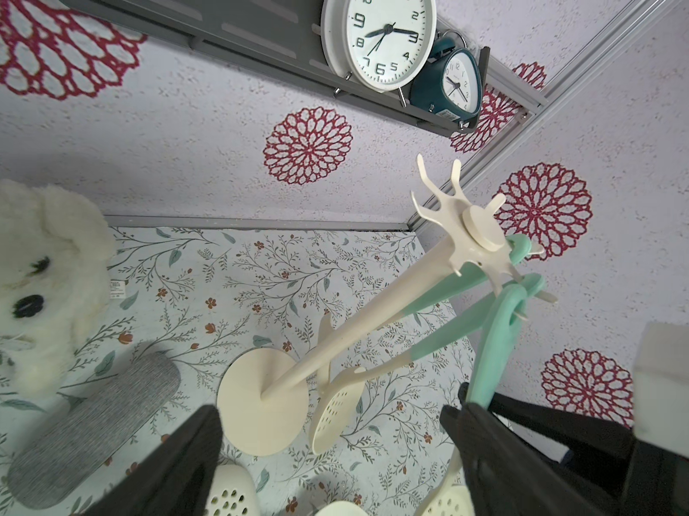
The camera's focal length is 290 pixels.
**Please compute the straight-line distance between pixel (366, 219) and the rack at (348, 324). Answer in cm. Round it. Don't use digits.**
fifty-five centimetres

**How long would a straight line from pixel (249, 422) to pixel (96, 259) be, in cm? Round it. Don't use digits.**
twenty-seven centimetres

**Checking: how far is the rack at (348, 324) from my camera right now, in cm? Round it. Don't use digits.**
twenty-five centimetres

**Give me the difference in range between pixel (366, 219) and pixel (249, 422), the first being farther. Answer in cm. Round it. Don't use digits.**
thirty-six centimetres

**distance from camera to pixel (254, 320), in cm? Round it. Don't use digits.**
forty-nine centimetres

